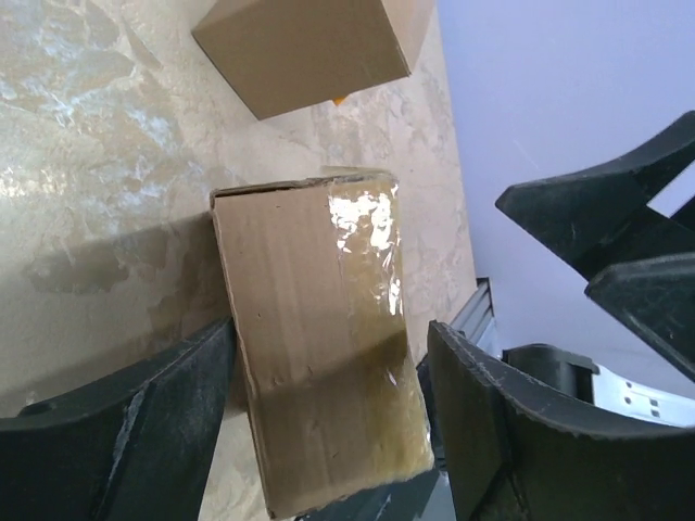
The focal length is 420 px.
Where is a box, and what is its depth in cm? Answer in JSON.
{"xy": [310, 249], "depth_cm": 13.6}
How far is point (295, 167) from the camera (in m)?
0.293
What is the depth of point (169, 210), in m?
0.203
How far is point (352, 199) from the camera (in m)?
0.139
